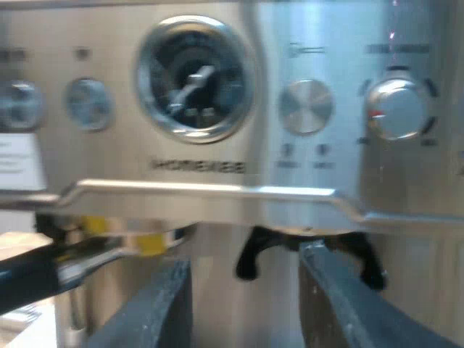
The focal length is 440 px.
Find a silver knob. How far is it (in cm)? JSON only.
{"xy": [396, 108], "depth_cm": 15.5}
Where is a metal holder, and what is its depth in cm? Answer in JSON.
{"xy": [87, 264], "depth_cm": 21.8}
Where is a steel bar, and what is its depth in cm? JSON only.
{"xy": [217, 192], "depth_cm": 18.0}
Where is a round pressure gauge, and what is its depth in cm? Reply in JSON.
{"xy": [192, 79], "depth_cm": 17.2}
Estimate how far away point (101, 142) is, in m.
0.184
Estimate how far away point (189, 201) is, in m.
0.184
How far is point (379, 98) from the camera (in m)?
0.156
